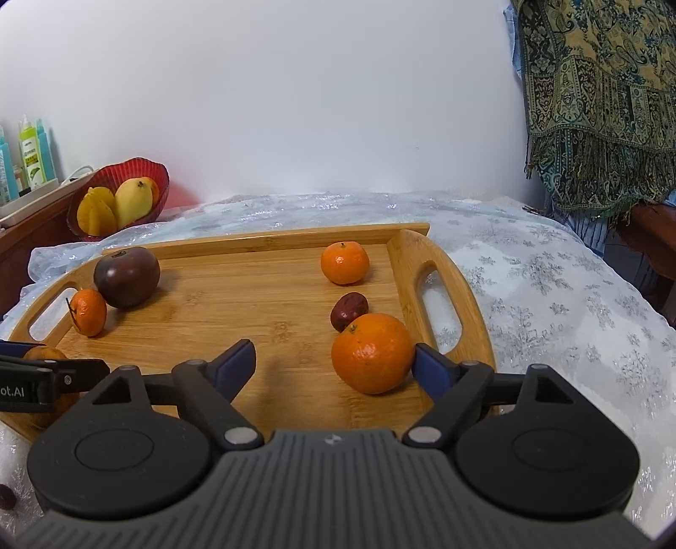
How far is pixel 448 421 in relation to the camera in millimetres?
62

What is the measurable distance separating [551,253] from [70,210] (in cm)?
76.8

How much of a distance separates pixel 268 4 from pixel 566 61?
21.41 inches

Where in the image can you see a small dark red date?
(349, 311)

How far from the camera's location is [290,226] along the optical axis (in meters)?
0.387

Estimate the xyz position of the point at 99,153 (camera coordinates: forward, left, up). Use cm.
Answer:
(56.2, 57.1, 28.3)

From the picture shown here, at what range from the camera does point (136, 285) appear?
228 millimetres

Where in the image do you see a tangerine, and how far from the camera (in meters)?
(372, 353), 0.137 meters

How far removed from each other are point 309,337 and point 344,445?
14.5cm

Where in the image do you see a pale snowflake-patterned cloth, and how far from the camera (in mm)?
[549,296], 225 mm

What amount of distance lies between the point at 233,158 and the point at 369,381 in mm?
564

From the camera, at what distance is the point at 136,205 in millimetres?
434

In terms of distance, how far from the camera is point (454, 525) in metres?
0.033

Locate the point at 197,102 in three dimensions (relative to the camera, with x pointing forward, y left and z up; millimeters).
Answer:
(518, 275, 334)

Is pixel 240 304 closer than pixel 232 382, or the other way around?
pixel 232 382

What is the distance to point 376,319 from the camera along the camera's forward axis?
0.489ft

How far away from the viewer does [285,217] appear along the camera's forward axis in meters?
0.420

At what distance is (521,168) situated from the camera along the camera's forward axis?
55.2cm

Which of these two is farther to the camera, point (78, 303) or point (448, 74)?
point (448, 74)

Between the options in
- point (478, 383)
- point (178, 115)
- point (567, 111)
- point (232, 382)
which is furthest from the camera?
point (178, 115)
